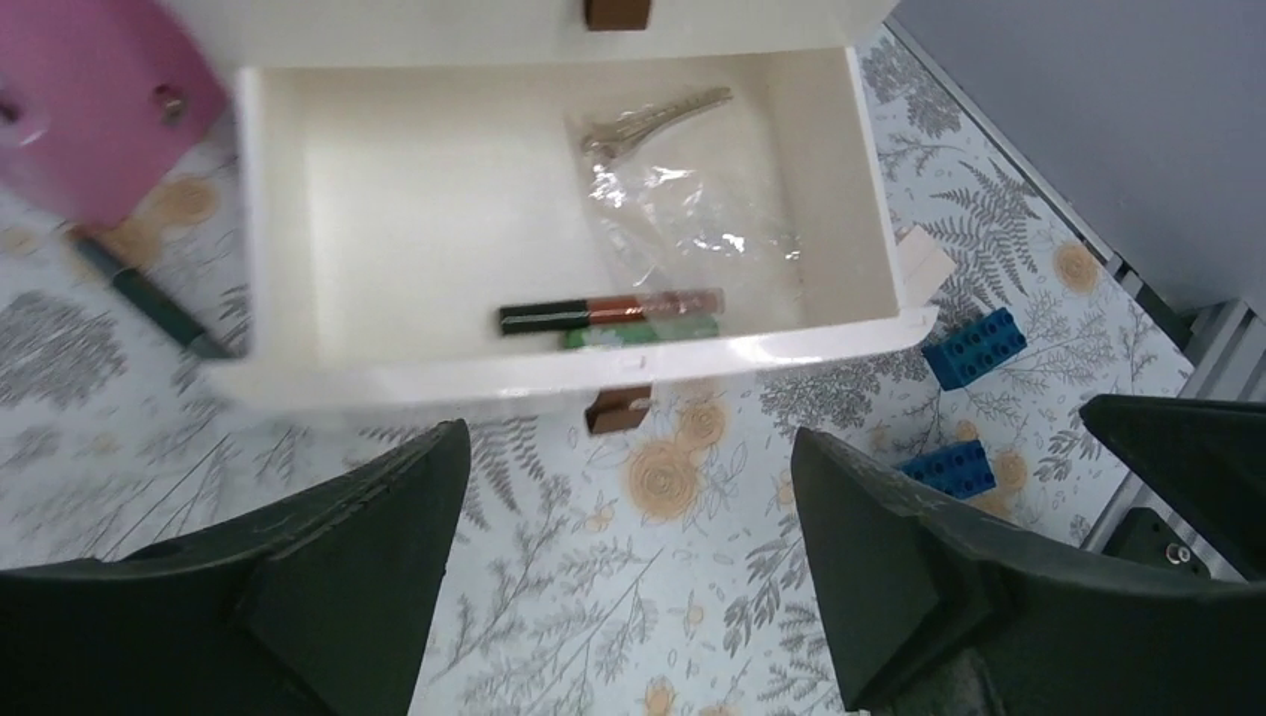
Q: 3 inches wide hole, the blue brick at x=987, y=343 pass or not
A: yes
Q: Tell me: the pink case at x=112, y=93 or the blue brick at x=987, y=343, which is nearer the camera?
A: Should be the pink case.
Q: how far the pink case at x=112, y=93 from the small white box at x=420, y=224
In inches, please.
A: Close to 6.2 inches.
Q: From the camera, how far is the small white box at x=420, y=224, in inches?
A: Somewhere near 11.1 inches.
